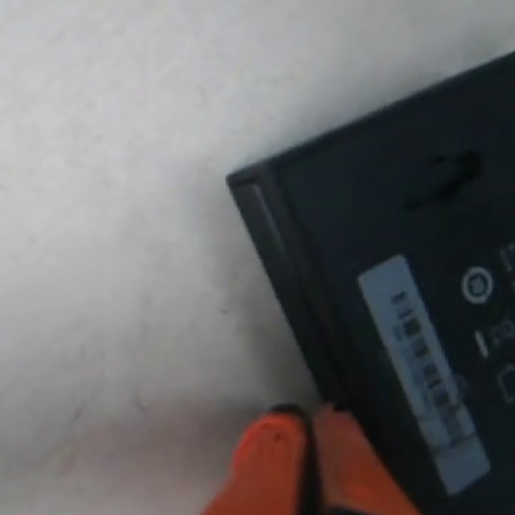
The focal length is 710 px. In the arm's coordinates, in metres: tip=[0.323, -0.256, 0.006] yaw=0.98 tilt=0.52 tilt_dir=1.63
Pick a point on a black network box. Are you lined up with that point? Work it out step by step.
Black network box: at (482, 242)
Spot straight below the gripper: (283, 435)
Gap right in the picture ~ 0.024 m
Gap up in the picture ~ 0.036 m
Picture right, in the arm's axes = (cos(yaw), sin(yaw)) = (cos(0.98), sin(0.98)) = (0.557, 0.830)
Picture up, in the arm's axes = (-sin(yaw), cos(yaw)) = (-0.830, 0.557)
Move = gap right * picture right + gap up * picture up = 0.024 * (0.557, 0.830) + 0.036 * (-0.830, 0.557) = (-0.017, 0.040) m
New position = tip + move = (0.323, -0.256) + (-0.017, 0.040) = (0.306, -0.216) m
Length of the move = sqrt((-0.017)**2 + 0.040**2) = 0.043 m
Lined up (within 0.02 m)? 0.043 >= 0.02, so no
